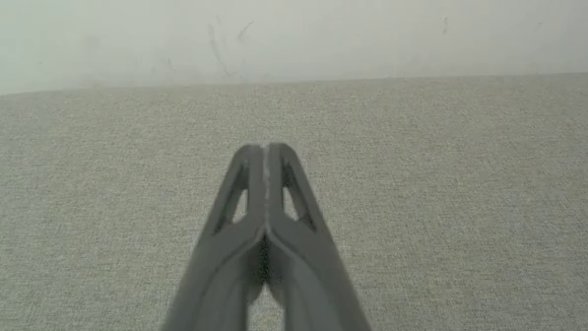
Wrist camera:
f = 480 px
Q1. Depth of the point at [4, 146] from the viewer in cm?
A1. 37.0 centimetres

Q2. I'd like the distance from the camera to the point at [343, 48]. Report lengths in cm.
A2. 55.4 centimetres

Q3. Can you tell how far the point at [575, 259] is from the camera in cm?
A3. 26.1 centimetres

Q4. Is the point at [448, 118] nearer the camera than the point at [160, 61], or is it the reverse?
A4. the point at [448, 118]

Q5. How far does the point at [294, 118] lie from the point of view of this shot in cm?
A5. 37.5 centimetres

